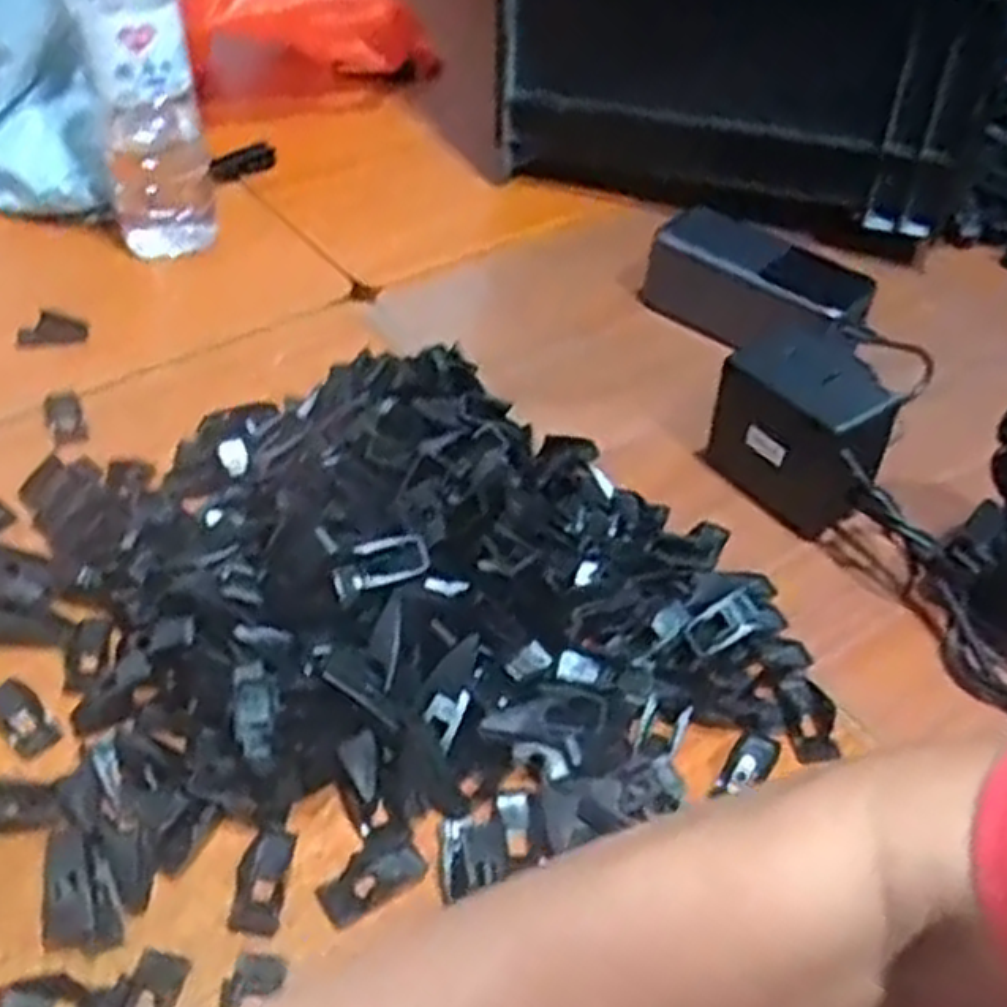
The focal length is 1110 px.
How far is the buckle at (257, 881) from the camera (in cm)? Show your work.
Edges: (273, 825), (251, 936)
Real size ~ 4.3 cm
Size in the image = sqrt((273 - 251)**2 + (936 - 825)**2) = 113 px
Depth = focal length * real size / size in the image = 1110 * 4.3 / 113 = 42.2 cm
